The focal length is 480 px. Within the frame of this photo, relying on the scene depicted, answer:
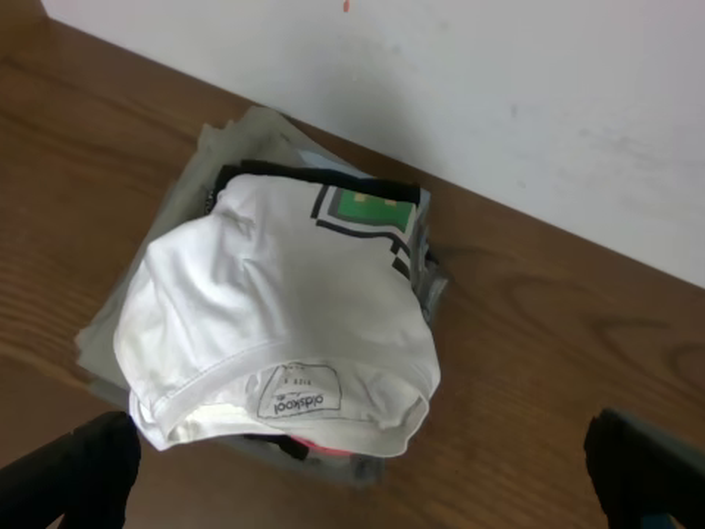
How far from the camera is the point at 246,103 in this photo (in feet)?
1.867

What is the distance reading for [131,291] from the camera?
362 millimetres

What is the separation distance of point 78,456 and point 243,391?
0.255m

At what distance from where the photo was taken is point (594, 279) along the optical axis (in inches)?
21.56

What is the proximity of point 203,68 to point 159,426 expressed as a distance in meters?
0.413

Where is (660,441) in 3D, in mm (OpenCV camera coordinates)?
(49, 28, 75)

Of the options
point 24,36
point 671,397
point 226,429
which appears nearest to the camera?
point 226,429

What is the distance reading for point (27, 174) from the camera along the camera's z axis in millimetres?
490

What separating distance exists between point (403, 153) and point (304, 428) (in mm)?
347

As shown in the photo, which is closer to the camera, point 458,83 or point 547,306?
point 458,83

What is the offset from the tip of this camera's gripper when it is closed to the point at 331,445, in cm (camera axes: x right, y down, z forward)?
(-1.6, 9.3, 23.7)

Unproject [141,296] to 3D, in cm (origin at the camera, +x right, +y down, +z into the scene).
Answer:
(-15.4, 2.3, 35.3)

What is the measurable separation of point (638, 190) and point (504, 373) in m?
0.231

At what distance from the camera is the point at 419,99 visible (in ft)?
1.575

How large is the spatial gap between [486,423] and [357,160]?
320 millimetres

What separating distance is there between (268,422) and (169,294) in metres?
0.112

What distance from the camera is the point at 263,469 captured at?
0.416 meters

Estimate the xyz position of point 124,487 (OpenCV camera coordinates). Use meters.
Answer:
(-0.043, 0.042, 0.091)

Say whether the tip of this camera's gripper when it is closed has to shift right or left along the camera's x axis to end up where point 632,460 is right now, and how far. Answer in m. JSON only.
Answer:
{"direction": "right", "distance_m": 0.046}

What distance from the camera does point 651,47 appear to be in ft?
1.164

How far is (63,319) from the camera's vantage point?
437 millimetres

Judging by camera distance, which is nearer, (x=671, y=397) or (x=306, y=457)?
(x=306, y=457)

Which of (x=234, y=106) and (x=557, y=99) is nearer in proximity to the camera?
(x=557, y=99)

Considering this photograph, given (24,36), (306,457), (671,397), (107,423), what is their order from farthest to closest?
(24,36) → (671,397) → (306,457) → (107,423)

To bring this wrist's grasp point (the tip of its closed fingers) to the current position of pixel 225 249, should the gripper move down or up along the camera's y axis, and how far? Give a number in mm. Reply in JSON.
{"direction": "up", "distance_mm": 45}

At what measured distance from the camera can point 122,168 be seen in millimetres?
511

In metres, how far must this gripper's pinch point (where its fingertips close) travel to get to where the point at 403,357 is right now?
0.261
